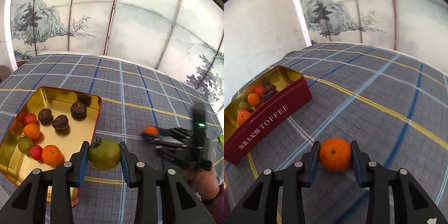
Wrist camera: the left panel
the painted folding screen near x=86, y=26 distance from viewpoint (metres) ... 0.72
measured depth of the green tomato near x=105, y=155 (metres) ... 0.09
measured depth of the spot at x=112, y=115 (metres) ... 0.28
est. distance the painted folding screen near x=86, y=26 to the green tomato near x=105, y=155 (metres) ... 1.07
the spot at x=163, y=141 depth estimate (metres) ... 0.18
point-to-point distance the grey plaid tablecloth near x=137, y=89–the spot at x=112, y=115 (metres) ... 0.17
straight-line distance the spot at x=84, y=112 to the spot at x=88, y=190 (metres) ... 0.17
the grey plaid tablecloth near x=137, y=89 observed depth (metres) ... 0.38
